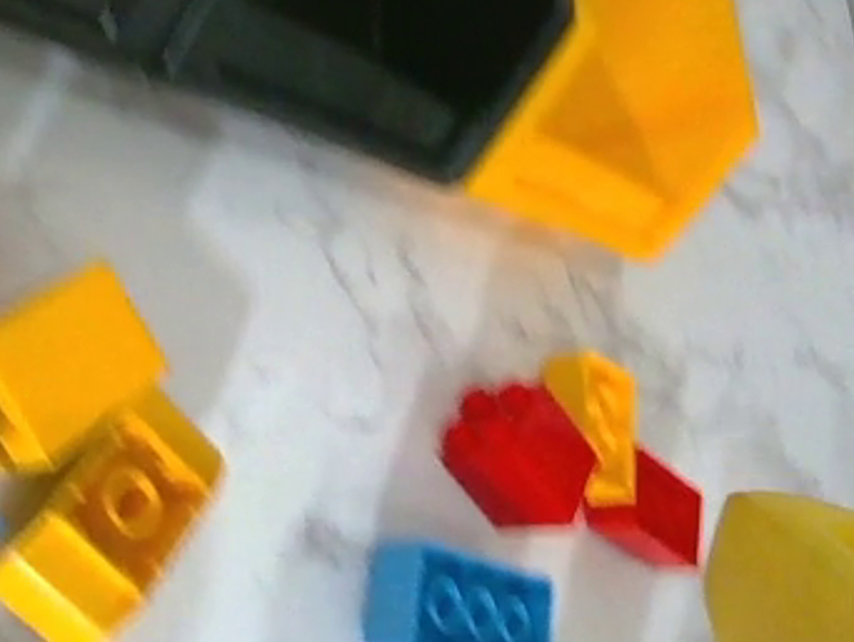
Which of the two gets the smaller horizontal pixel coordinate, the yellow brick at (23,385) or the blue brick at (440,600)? the yellow brick
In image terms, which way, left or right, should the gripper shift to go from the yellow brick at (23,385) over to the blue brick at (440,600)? right
